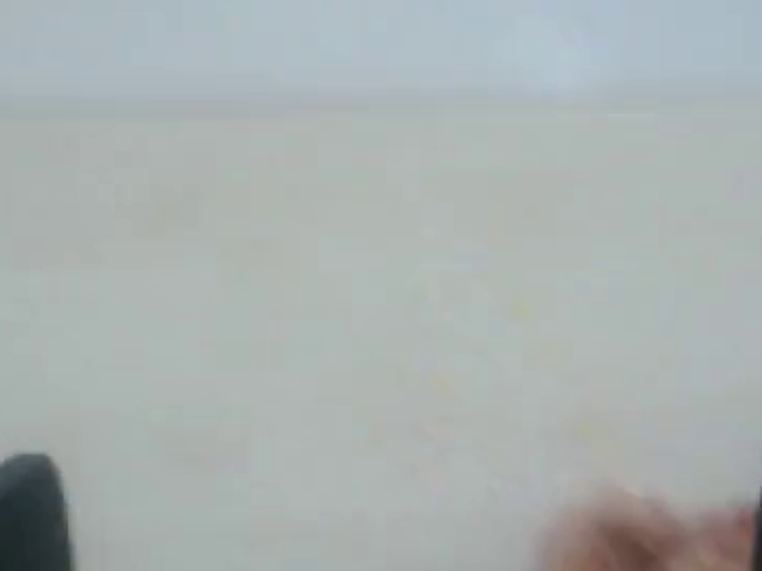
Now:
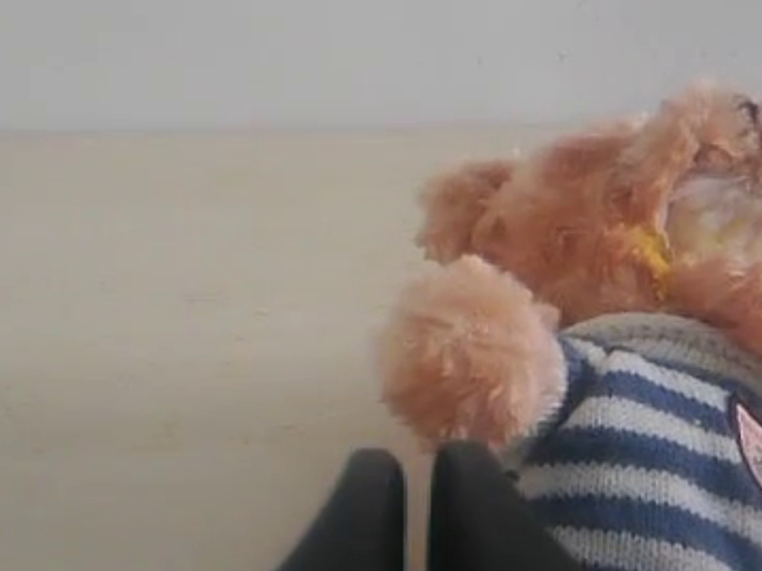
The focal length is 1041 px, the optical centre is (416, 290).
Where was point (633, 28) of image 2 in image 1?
[695, 29]
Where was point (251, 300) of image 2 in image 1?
[247, 461]
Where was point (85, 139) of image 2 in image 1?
[2, 136]
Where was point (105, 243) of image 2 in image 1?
[50, 346]
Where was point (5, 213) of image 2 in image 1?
out of view
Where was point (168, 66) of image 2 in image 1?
[107, 60]
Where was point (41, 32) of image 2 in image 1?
out of view
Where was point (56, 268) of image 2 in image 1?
out of view
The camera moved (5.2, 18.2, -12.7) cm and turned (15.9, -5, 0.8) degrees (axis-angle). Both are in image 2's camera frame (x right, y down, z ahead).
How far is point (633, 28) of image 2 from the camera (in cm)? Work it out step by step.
Same point in image 1: (695, 29)
Lens distortion: small
With the camera's turn undone = (695, 29) rotated by (-15.9, 5, -0.8) degrees = (783, 316)
Disparity in y = 316 − 28 = 288 px
Pixels from centre = 316 − 290 = 26 px
Depth = (focal length × move down − pixels from centre × move ahead) / disparity = (1041 × 18.2 − 26 × (-12.7)) / 288 = (18946.2 − (-330.2)) / 288 = 19276.4 / 288 = 66.9 cm
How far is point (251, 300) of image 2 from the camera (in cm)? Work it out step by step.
Same point in image 1: (247, 461)
Lens distortion: small
With the camera's turn undone = (247, 461) rotated by (-15.9, 5, -0.8) degrees = (333, 779)
Disparity in y = 779 − 300 = 479 px
Pixels from centre = 779 − 290 = 489 px
Depth = (focal length × move down − pixels from centre × move ahead) / disparity = (1041 × 18.2 − 489 × (-12.7)) / 479 = (18946.2 − (-6210.3)) / 479 = 25156.5 / 479 = 52.5 cm
